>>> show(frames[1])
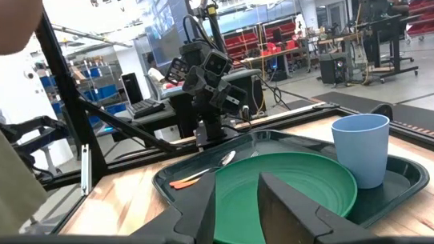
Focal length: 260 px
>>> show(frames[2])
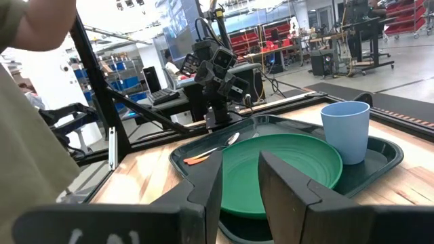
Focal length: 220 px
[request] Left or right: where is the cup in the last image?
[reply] right
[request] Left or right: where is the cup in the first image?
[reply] right
